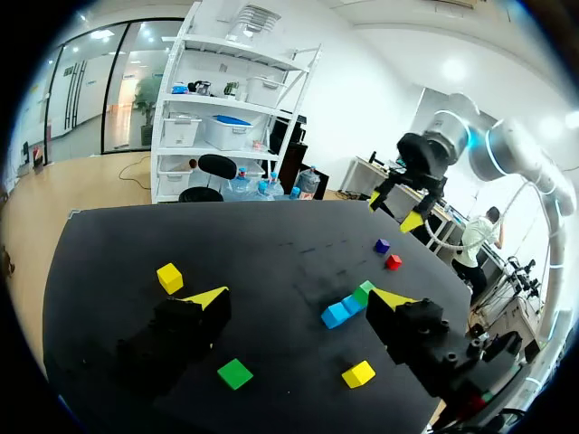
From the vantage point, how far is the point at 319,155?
2.449 m

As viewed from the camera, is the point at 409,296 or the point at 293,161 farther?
the point at 293,161

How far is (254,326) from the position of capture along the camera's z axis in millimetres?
240

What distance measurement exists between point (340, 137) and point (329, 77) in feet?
2.841

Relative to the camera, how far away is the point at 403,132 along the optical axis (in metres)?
2.721

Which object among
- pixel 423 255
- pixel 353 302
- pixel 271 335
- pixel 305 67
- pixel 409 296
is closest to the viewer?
pixel 271 335

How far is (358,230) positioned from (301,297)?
36.6cm

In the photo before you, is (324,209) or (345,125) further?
(345,125)

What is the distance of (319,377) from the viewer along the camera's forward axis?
197 mm

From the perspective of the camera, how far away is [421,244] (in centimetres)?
70.9

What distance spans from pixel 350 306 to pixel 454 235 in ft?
9.580

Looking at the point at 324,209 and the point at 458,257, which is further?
the point at 458,257

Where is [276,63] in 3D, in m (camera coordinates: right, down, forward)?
(-0.198, -1.408, 1.266)

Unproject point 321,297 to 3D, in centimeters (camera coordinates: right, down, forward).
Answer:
(4.3, 14.1, 33.0)

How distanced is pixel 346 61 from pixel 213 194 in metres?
2.216

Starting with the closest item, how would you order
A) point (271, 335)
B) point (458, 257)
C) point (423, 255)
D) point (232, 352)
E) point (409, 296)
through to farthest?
point (232, 352)
point (271, 335)
point (409, 296)
point (423, 255)
point (458, 257)

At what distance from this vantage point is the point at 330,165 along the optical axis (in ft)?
8.637

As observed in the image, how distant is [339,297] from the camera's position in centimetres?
34.1

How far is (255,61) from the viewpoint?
1290mm

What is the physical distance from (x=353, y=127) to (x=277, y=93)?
57.95 inches

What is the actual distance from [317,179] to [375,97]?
1.572 meters

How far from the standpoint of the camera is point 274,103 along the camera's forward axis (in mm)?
1324

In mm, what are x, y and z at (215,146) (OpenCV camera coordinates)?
(-671, -600, 1359)
